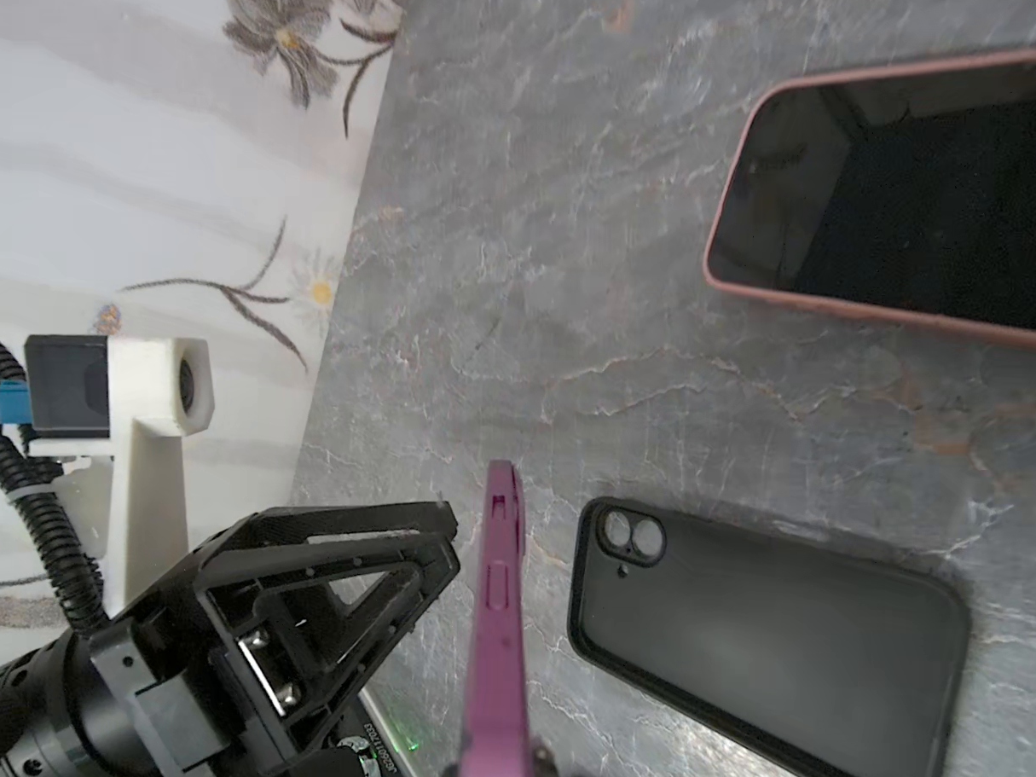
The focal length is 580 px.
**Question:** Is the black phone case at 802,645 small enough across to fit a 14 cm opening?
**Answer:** yep

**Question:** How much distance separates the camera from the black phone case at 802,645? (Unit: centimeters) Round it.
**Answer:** 21

